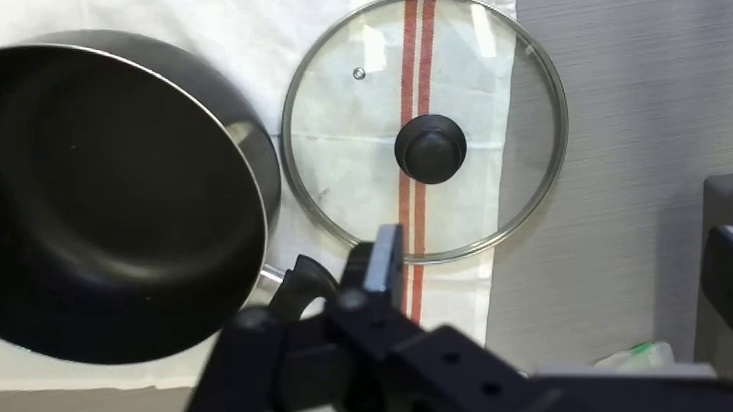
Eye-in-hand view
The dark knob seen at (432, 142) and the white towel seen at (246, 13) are 0.179 meters apart.
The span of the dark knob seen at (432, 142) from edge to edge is 0.056 meters.
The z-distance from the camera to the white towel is 0.432 meters.
